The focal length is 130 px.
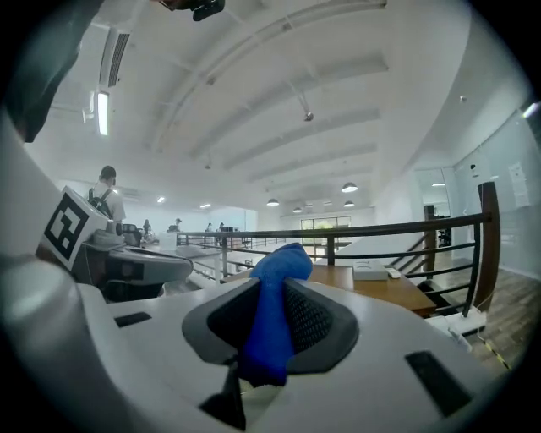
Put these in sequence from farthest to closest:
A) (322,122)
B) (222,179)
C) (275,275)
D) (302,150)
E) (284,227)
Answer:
(284,227) → (222,179) → (302,150) → (322,122) → (275,275)

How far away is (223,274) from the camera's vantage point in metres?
1.682

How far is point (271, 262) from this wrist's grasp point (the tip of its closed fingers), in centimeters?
1.5

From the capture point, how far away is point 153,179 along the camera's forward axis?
2.882 meters

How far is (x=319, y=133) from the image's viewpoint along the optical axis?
2992mm

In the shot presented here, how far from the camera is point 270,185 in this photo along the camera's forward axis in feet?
18.052

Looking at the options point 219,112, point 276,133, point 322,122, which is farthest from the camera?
point 276,133

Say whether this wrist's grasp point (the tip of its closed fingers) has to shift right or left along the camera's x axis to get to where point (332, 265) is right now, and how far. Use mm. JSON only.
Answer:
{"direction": "right", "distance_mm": 484}

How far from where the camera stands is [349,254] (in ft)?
2.978

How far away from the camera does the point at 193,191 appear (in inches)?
152.20

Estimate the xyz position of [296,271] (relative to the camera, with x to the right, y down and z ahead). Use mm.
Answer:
(24, 52, 114)

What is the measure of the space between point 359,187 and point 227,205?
17.211ft

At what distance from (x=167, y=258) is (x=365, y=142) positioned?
15.415ft

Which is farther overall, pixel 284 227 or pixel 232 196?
pixel 284 227

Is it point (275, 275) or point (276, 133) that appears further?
point (276, 133)

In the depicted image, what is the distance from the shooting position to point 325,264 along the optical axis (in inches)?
37.74

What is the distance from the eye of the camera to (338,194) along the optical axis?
4881 millimetres

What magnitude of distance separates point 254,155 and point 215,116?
1710mm

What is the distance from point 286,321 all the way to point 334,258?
3.351ft

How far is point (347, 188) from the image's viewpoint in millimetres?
3531

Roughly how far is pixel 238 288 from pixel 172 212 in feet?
15.013

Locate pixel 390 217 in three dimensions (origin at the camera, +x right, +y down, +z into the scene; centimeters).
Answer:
(390.4, 4.4, 329.9)

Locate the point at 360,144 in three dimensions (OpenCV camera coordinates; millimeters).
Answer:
(2704, -2175, 3095)

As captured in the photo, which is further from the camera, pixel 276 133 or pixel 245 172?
pixel 245 172

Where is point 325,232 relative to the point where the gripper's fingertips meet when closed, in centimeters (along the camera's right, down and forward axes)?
(45.3, 8.3, 89.6)

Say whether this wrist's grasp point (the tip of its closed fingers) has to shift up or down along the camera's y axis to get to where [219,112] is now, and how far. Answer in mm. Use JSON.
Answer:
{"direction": "up", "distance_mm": 2347}

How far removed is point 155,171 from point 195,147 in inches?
54.25
